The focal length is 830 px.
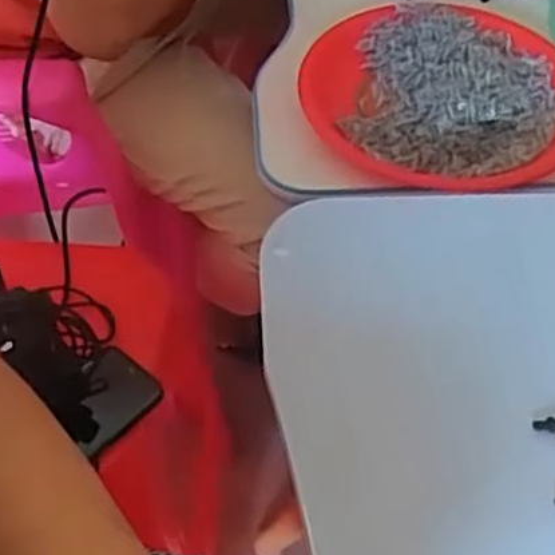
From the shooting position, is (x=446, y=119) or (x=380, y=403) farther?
(x=446, y=119)

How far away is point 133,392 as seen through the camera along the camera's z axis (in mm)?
764

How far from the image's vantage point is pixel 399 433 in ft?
1.490

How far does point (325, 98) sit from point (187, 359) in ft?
1.934

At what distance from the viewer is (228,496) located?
48.94 inches

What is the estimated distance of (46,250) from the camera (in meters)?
0.861

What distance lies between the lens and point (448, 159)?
66.2 cm

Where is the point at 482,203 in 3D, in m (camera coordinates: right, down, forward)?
(0.133, -0.049, 0.549)

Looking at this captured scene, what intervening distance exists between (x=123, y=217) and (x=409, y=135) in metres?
0.444

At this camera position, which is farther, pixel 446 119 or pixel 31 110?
pixel 31 110

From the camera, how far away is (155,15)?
2.579ft

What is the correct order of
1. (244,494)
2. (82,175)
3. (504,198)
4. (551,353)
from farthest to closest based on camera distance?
(244,494), (82,175), (504,198), (551,353)

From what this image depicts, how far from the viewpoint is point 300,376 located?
0.474m

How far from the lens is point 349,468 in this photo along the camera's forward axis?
17.57 inches

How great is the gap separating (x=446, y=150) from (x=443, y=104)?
39 mm

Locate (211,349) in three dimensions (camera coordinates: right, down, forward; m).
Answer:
(-0.104, 0.112, 1.306)

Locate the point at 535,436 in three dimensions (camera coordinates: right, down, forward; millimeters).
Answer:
(136, 84, 456)

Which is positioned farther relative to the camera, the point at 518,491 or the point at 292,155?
the point at 292,155

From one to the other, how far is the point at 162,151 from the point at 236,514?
22.78 inches

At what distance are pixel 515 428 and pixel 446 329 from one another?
0.213ft

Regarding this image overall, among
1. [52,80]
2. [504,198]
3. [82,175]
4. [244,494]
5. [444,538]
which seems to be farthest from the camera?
[244,494]

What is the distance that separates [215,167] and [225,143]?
0.034 meters

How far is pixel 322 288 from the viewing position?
506mm
